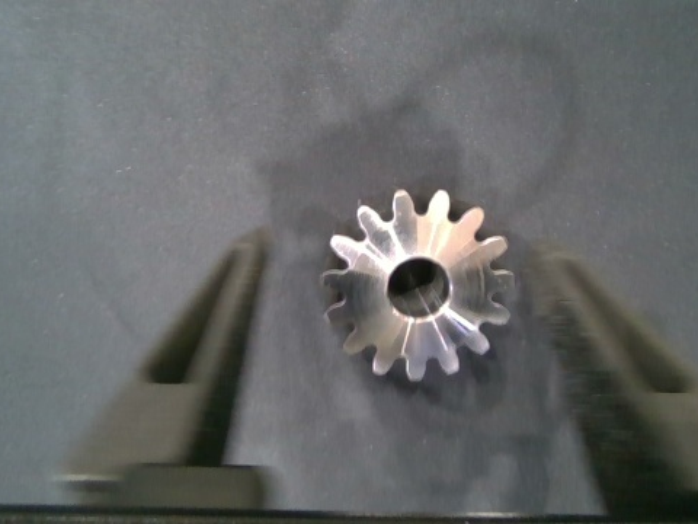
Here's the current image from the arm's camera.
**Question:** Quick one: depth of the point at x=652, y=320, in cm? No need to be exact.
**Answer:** 15

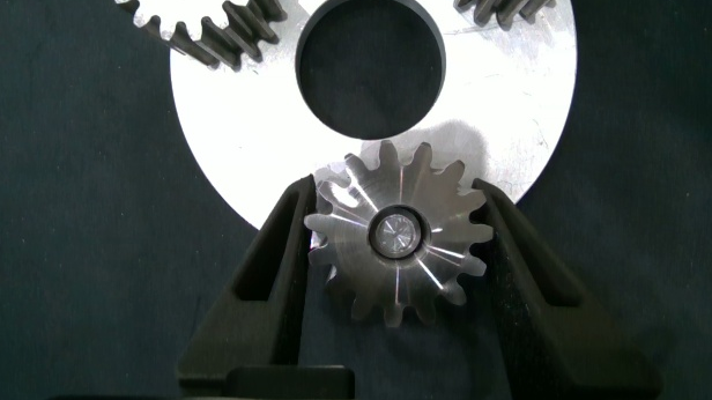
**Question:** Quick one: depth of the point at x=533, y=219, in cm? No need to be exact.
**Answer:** 14

